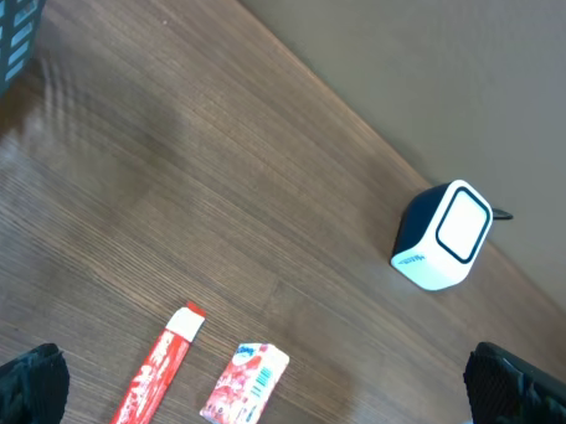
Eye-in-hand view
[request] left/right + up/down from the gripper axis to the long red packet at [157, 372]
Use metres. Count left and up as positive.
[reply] 0.092, -0.185
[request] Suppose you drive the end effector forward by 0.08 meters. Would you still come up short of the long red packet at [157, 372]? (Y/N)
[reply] Y
